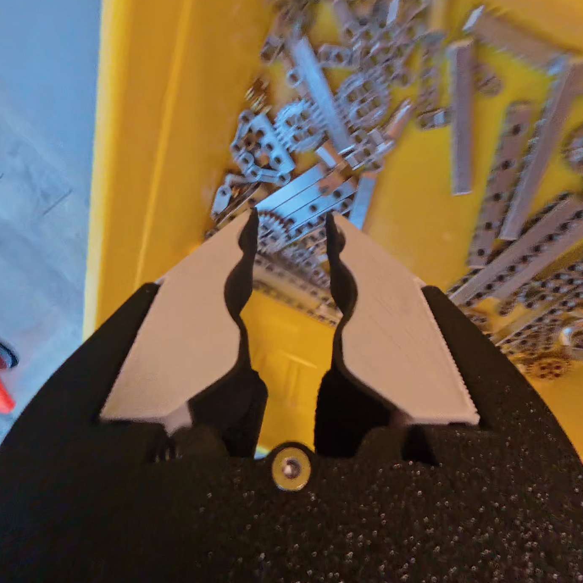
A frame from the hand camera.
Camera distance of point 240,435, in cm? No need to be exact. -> I'd estimate 17 cm.
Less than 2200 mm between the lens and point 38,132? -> Yes
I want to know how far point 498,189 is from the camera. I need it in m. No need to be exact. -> Around 0.16 m.
